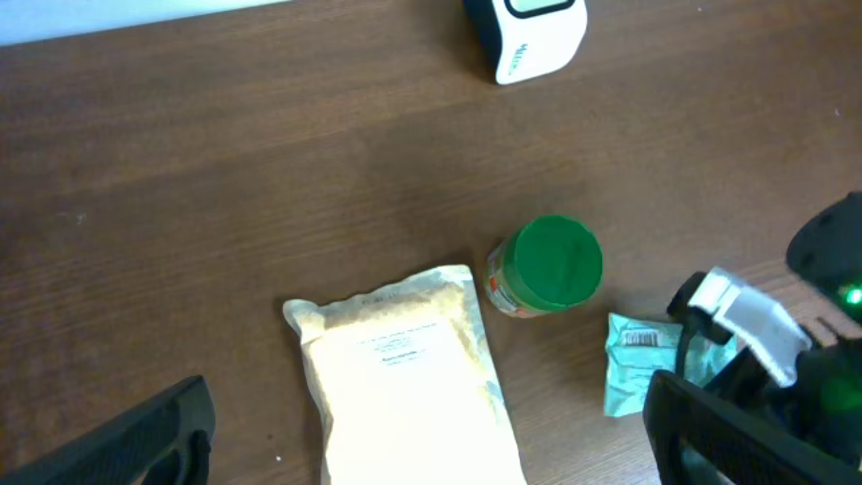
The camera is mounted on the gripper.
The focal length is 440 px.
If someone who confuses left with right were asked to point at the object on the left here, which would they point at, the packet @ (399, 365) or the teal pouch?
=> the teal pouch
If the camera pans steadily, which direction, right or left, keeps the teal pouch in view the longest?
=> right
